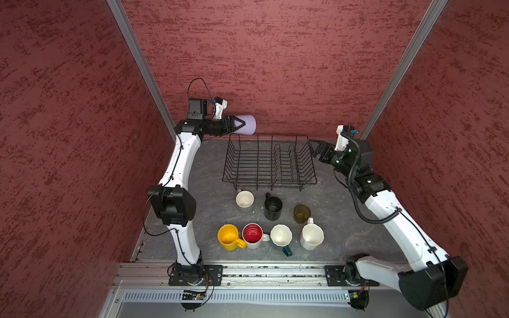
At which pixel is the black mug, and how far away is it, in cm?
(273, 205), 91.3 cm
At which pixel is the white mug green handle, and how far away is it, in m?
(281, 234), 0.818 m
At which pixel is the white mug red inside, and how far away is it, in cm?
(253, 234), 85.6 cm
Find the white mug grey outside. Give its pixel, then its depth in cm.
(244, 198), 90.9 cm
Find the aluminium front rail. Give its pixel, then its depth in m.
(138, 274), 0.766 m
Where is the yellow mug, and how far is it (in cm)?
(228, 234), 84.0 cm
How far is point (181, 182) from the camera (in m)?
0.504
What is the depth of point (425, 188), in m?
0.790
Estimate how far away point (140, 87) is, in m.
0.898
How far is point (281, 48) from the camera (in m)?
0.841
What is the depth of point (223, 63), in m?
0.892
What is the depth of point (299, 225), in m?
0.891
